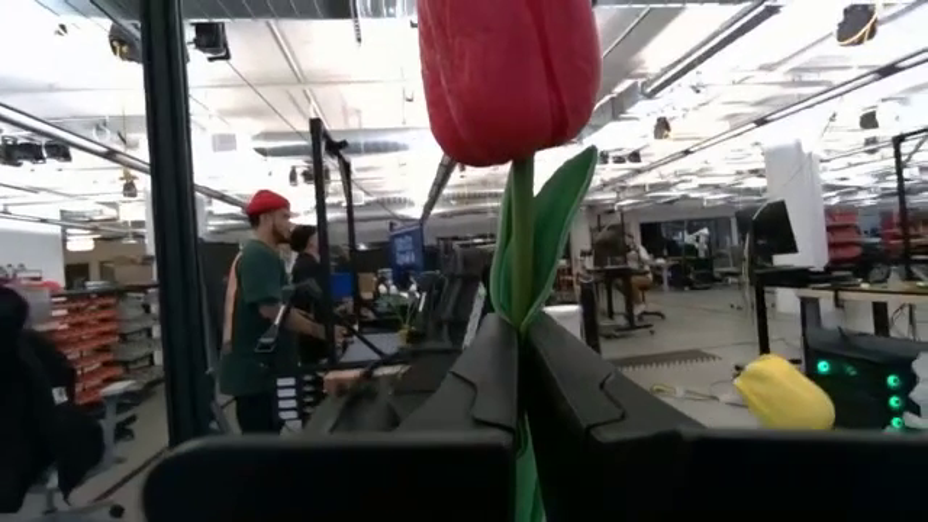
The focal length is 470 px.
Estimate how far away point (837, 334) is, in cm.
325.0
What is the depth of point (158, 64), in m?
0.525
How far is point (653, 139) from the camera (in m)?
5.534
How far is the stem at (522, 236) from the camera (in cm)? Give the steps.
Physical size ≈ 3.4 cm
Edge pixels: (522, 160), (522, 325)
Size in the image = 325 − 160 = 165 px
Distance = focal length × physical size ÷ size in the image = 470 × 3.4 ÷ 165 = 9.7 cm
